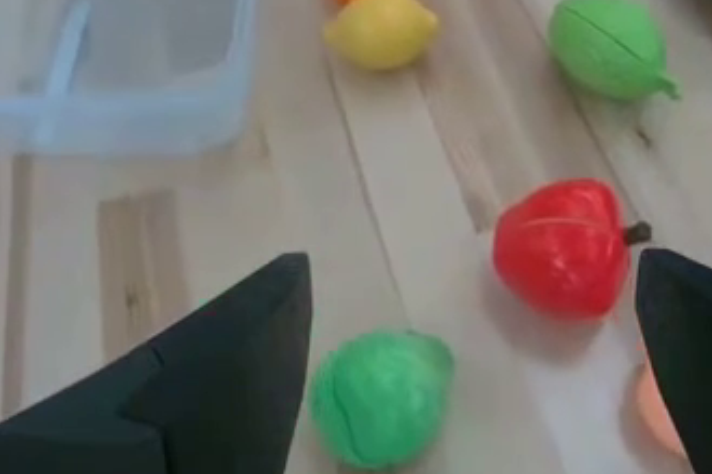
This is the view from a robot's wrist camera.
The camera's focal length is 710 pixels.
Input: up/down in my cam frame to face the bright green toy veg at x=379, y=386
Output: Down
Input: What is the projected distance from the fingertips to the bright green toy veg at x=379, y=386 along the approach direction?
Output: 11.8 cm
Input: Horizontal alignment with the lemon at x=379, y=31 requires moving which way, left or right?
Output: Left
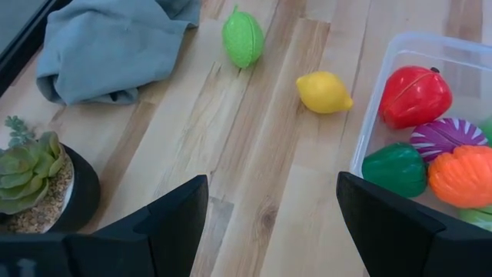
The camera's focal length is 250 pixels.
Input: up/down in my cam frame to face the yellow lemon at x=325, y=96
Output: Up
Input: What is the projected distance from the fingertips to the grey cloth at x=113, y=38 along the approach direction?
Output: 21.6 cm
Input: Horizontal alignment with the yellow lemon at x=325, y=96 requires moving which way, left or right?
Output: Right
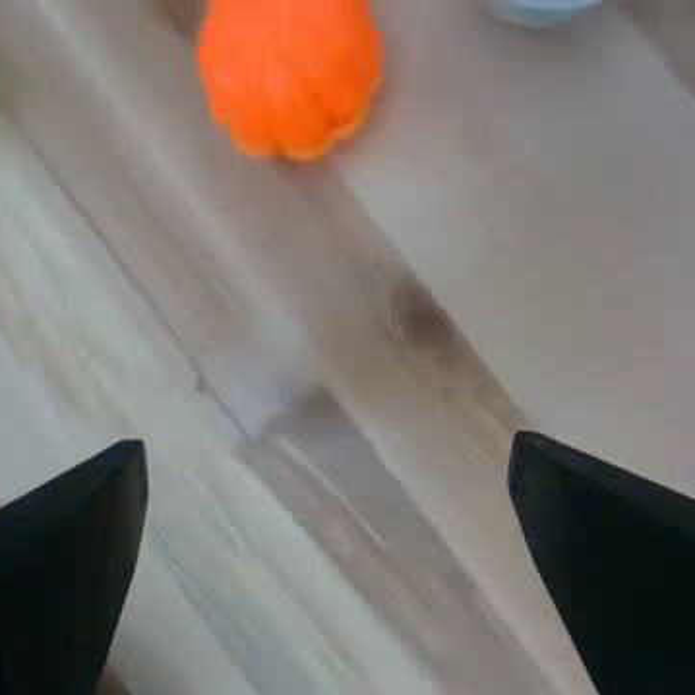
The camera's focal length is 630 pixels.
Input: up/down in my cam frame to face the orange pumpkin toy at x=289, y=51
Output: Up
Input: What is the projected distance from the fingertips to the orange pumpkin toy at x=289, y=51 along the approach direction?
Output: 8.2 cm
